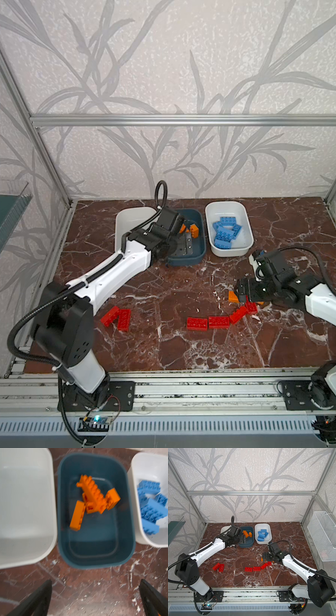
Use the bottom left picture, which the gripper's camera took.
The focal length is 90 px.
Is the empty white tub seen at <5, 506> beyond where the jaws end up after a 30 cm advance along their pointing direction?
No
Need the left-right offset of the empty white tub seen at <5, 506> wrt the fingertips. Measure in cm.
Left 21.5 cm
